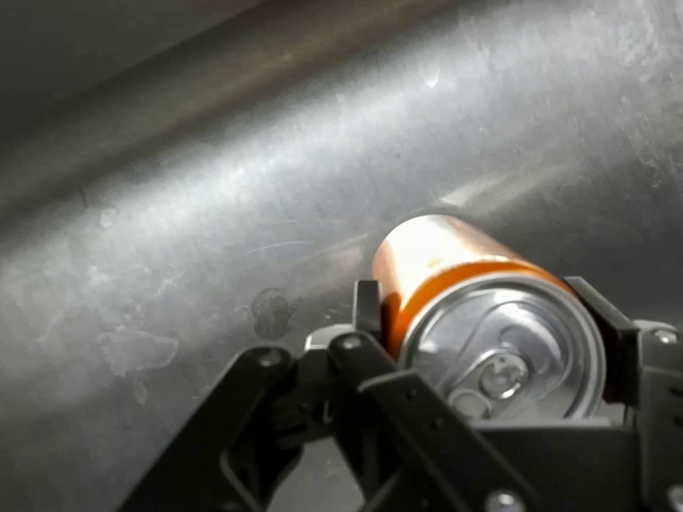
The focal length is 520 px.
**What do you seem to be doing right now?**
Grasping or picking up a can

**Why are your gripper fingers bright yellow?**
They aren't yellow; they're black.

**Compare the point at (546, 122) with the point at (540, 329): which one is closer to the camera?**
the point at (540, 329)

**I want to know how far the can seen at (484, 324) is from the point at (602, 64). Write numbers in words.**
fifteen centimetres

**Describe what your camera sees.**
A black two-fingered gripper is positioned around an orange drink can, with the can's silver top facing the camera. The can rests on a scuffed, shiny grey metal surface with a few dull marks and stains. The upper left corner of the view is darker.

